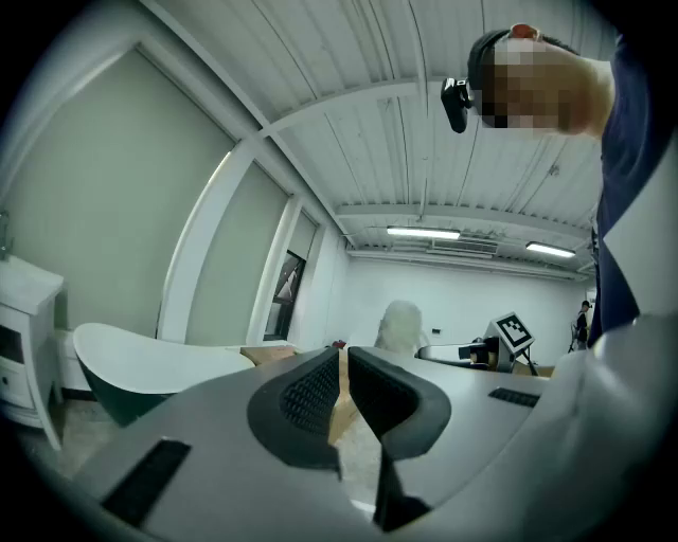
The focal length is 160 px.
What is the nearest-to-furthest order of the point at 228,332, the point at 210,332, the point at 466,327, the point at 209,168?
the point at 209,168 → the point at 210,332 → the point at 228,332 → the point at 466,327

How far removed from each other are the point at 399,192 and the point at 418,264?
1.985 m

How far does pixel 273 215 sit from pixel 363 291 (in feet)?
8.393

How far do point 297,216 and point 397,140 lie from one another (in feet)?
4.839

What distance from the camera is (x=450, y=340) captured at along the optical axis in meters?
2.788

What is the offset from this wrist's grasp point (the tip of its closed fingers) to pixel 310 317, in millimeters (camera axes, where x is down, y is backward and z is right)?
(705, -2487, -522)

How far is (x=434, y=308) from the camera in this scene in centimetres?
309.5

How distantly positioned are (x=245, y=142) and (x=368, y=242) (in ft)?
10.444

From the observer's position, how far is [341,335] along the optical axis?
352.0 centimetres

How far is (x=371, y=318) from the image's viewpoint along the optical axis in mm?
3458

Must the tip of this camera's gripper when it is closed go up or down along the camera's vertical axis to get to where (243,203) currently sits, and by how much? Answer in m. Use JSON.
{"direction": "up", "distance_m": 0.770}

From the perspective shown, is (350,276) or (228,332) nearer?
(228,332)

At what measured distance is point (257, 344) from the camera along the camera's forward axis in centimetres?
162.8

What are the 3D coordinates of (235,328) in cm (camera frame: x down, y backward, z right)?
(63.4, -153.7, -117.9)

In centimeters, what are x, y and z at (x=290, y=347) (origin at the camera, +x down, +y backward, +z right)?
(90.8, -175.7, -60.6)

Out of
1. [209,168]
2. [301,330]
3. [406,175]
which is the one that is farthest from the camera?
[301,330]

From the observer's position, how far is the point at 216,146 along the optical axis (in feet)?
3.232

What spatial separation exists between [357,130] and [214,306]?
2.232 metres

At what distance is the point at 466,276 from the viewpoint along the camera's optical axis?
3016 millimetres

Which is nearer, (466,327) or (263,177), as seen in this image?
(263,177)

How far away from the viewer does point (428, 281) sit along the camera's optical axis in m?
3.294

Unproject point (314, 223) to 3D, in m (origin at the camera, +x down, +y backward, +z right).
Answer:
(-0.844, -2.709, -0.482)

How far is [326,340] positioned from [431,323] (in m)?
2.267

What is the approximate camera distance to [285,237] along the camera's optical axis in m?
1.878

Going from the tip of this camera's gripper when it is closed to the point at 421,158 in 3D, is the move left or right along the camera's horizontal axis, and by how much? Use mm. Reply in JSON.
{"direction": "right", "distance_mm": 843}

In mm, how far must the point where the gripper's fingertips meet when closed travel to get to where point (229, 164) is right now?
1727

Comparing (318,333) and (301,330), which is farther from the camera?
(318,333)
